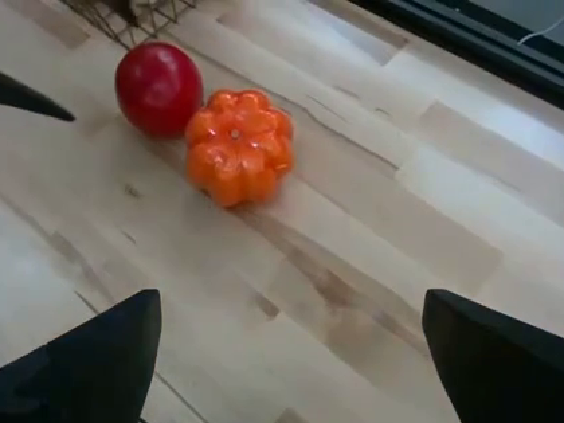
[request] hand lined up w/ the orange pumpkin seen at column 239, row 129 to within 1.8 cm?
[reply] no
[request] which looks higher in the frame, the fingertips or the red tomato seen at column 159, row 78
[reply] the red tomato seen at column 159, row 78
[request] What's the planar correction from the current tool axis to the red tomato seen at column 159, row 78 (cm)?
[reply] left by 8.8 cm, up by 5.2 cm
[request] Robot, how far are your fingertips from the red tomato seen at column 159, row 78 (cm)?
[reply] around 27.1 cm
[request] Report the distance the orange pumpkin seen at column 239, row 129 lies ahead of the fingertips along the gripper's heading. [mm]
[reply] around 202 mm
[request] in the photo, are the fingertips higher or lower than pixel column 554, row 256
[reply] lower
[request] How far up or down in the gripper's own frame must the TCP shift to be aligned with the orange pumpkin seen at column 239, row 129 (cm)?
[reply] up by 2.1 cm
